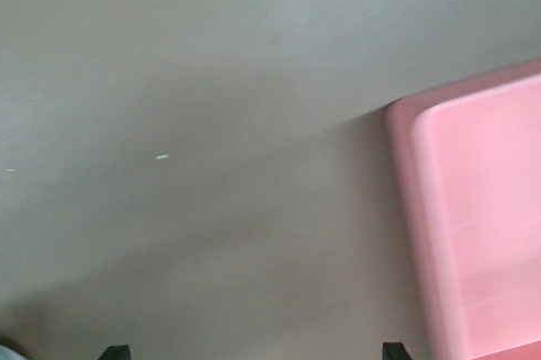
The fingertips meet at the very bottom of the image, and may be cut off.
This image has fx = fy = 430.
Tell me how much farther the gripper must advance to line up with the pink container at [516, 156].
(1) 23.5 cm
(2) 33.0 cm
(3) 46.4 cm
-> 1
For the next grasp on the pink container, shift left or shift right?
(1) left
(2) right
-> 2
